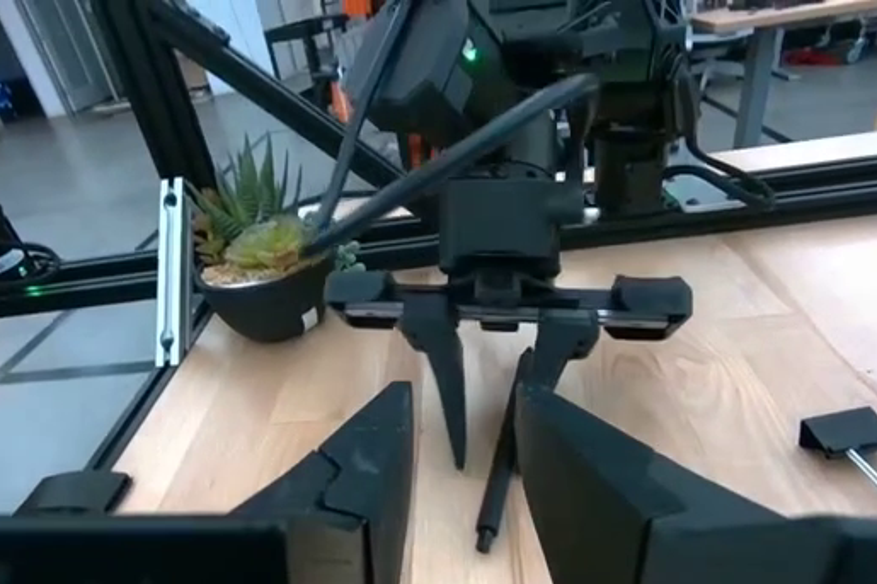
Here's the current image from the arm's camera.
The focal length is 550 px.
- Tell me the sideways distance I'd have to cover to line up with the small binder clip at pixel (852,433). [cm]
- About 18.7 cm right.
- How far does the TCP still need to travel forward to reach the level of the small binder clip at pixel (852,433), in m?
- Close to 0.113 m.
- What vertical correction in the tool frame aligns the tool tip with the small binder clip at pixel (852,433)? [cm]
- Move 8.1 cm down.
